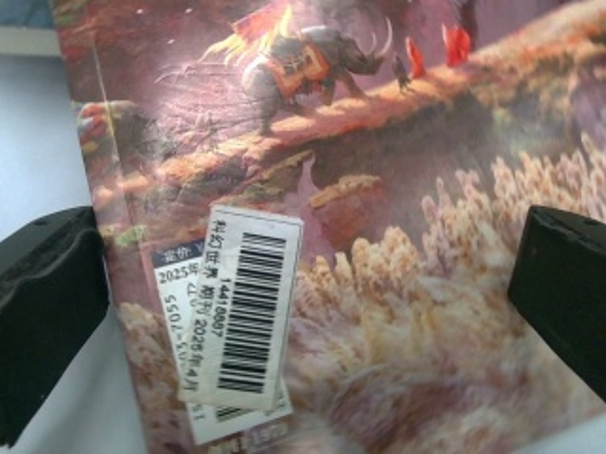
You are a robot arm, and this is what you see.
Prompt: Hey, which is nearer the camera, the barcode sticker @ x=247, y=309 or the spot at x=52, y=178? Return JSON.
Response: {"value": "barcode sticker @ x=247, y=309"}

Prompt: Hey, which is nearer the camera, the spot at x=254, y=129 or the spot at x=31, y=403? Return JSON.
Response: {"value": "spot at x=31, y=403"}

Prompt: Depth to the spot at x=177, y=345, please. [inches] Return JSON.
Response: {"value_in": 3.1}

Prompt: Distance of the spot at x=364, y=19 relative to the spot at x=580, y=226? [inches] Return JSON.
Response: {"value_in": 2.4}

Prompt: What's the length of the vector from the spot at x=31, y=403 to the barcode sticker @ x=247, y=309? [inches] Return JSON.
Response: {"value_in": 1.5}

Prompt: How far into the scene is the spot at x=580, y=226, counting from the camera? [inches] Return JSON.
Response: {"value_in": 3.1}

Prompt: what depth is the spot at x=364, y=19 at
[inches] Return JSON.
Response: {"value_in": 3.7}

